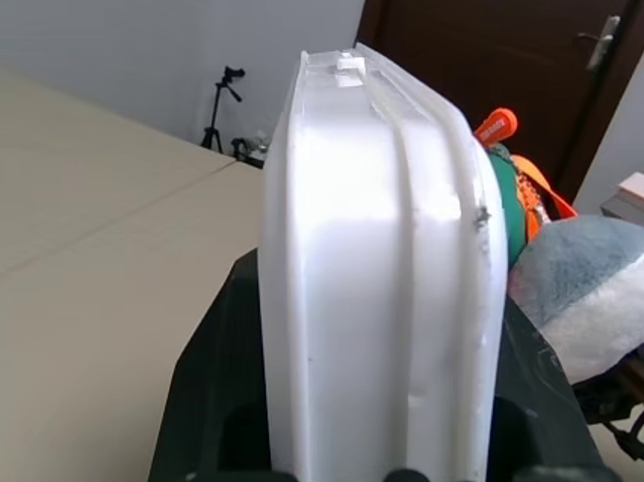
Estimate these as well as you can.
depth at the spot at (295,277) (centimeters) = 7.3
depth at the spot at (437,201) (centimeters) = 7.4
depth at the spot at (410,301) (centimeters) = 7.4
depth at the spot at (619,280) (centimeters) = 23.9
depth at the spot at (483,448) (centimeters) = 7.7
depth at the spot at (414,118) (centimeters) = 8.2
